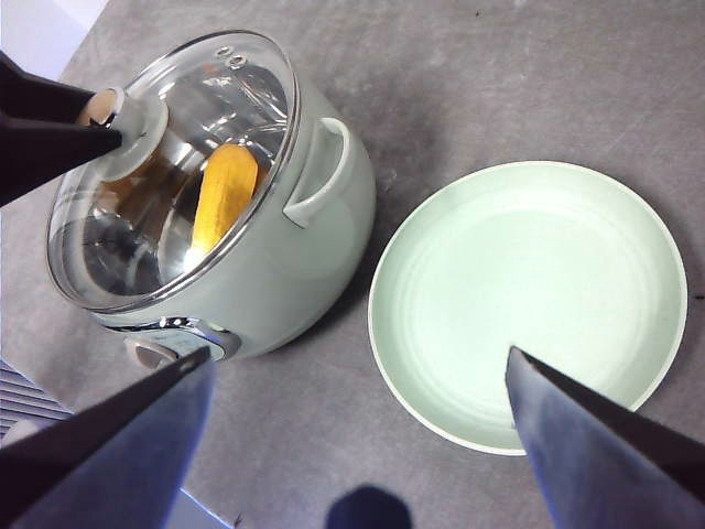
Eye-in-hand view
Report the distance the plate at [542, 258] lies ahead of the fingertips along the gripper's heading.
8.2 inches
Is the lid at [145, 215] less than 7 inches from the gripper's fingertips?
no
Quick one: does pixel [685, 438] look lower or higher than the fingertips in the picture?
lower
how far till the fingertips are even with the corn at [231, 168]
12.2 inches
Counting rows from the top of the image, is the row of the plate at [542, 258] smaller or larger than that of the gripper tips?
smaller
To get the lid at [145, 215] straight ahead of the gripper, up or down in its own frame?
down
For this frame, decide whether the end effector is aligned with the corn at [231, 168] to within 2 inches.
no
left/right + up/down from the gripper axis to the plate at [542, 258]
right by 5.0 inches and down by 2.0 inches
